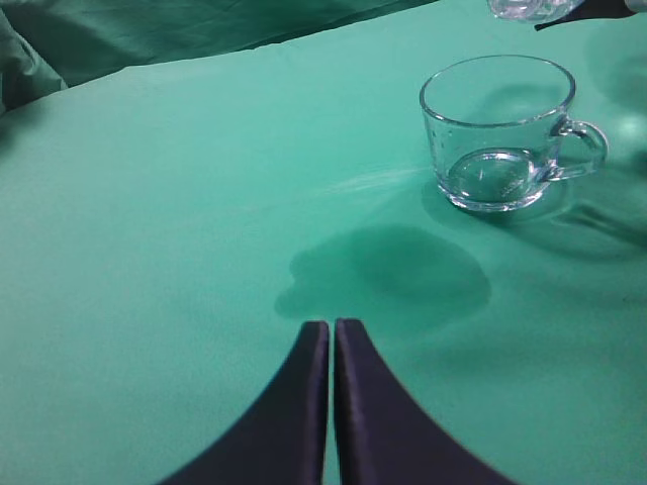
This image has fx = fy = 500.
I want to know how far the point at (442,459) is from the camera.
About 66 mm from the camera.

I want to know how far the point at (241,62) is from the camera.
About 590 mm from the camera.

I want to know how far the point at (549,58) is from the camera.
About 461 mm from the camera.

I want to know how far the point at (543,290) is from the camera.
About 280 mm from the camera.

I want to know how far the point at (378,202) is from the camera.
About 365 mm from the camera.

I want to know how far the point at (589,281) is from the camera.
About 279 mm from the camera.

